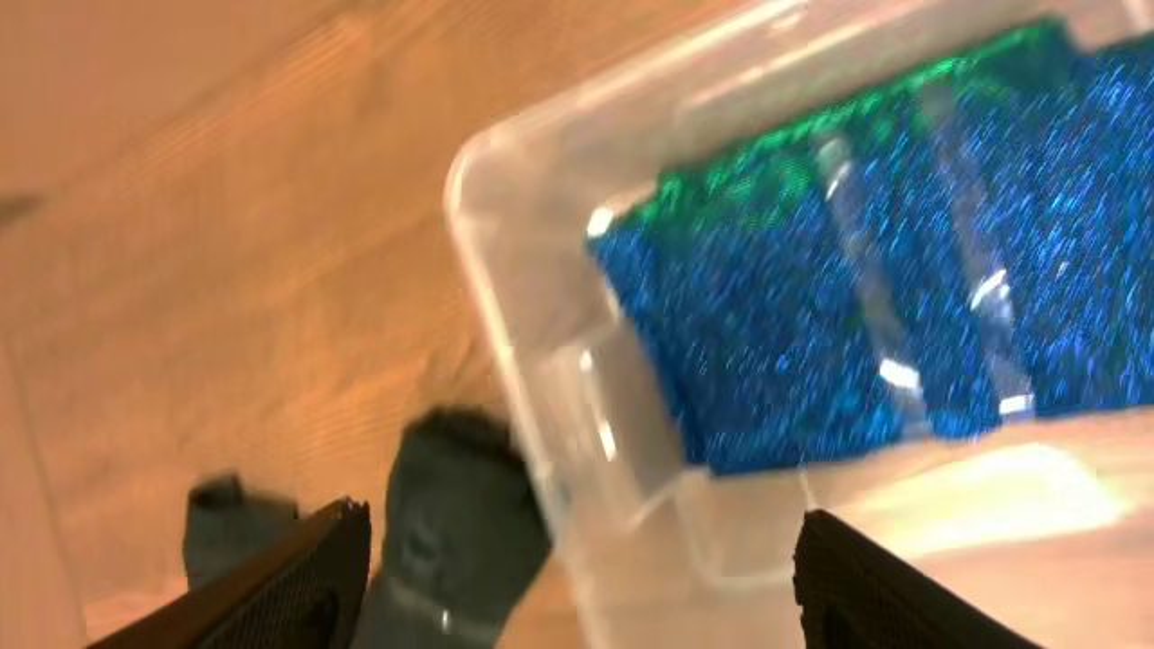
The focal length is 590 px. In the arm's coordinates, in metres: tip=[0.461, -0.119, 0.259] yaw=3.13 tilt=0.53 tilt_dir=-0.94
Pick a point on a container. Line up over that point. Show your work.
Container: pixel (1016, 511)
Where the gripper would land: (715, 380)
Offset right in the image ≈ 0.149 m
Offset up in the image ≈ -0.066 m
Image right, in the arm's axes = (cos(yaw), sin(yaw)) = (cos(3.13), sin(3.13)) = (-1.000, 0.012)
Image up, in the arm's axes = (-sin(yaw), cos(yaw)) = (-0.012, -1.000)
Move = offset right × image right + offset up × image up = 0.149 × (-1.000, 0.012) + (-0.066) × (-0.012, -1.000) = (-0.148, 0.068) m
New position = tip + move = (0.461, -0.119) + (-0.148, 0.068) = (0.313, -0.051) m
Distance to move = √((-0.148)² + 0.068²) = 0.163 m
Lined up before the move (within 0.02 m)? 0.163 ≥ 0.02, so no
